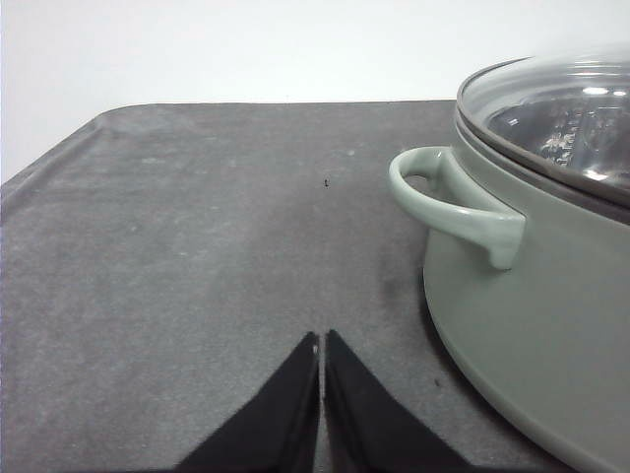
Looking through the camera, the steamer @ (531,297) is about 17.4 centimeters away.
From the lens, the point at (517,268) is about 17.6 centimeters away.
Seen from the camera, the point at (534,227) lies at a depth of 16.5 centimeters.
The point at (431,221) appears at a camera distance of 17.9 centimeters.
